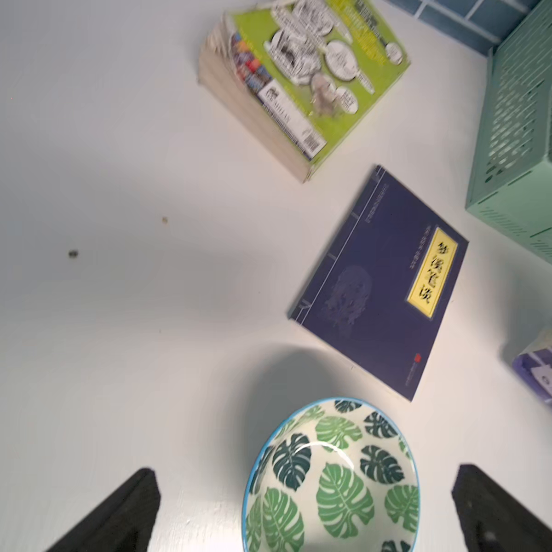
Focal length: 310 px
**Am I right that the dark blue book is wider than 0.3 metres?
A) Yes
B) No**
B)

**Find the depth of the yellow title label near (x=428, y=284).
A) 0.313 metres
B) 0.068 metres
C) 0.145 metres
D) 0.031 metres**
A)

